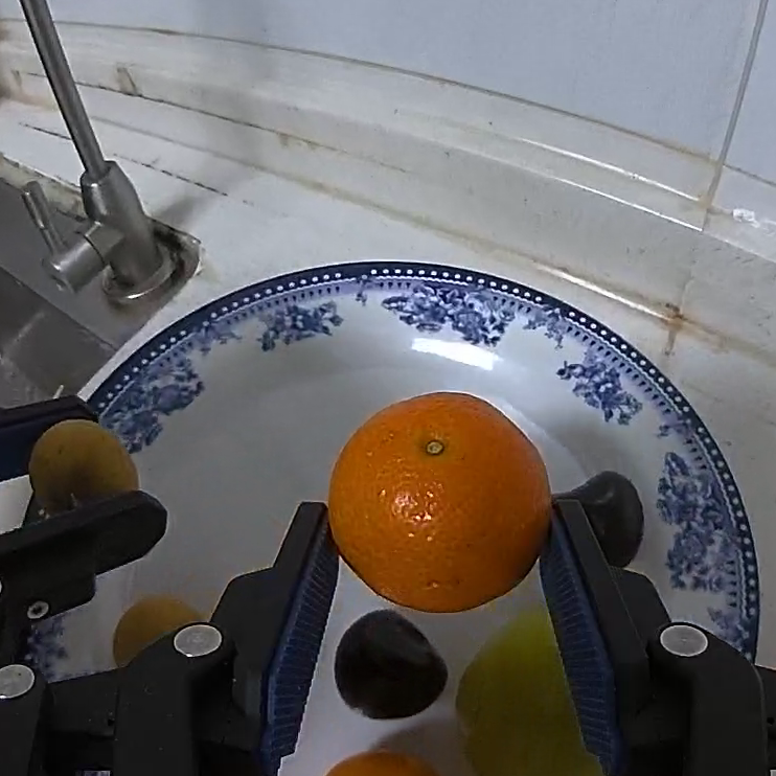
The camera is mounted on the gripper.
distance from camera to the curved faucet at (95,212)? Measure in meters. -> 0.238m.
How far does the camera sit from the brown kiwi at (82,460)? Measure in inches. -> 5.0in.
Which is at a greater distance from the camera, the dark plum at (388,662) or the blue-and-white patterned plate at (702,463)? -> The blue-and-white patterned plate.
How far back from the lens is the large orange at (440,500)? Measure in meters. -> 0.101m.
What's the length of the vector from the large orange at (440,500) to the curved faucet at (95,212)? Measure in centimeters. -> 21.4cm.
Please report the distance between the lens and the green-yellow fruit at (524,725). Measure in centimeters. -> 11.3cm.
